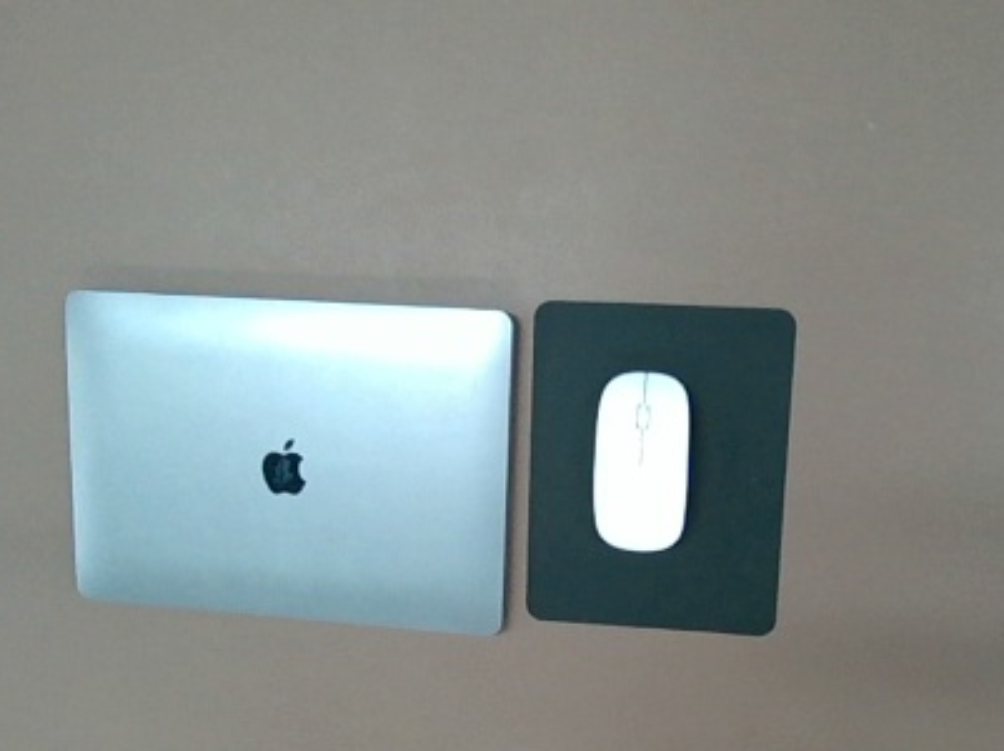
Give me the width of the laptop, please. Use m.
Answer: For the laptop, the width is 0.209 meters.
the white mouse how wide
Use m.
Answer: The white mouse measures 0.059 meters across.
